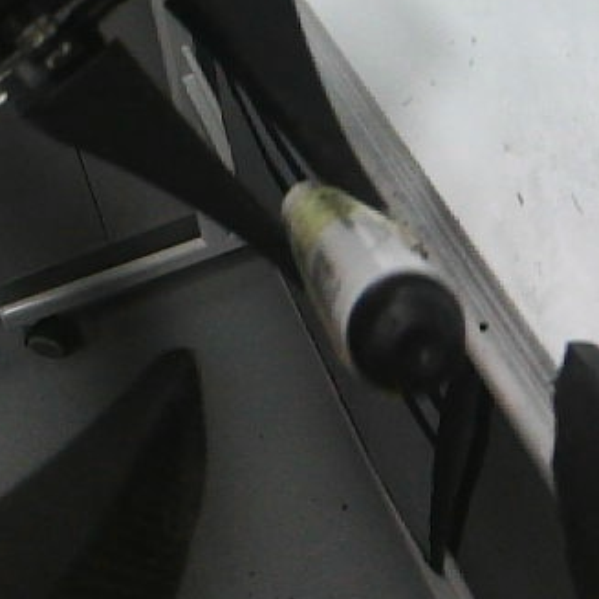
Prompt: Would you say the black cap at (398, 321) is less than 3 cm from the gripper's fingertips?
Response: yes

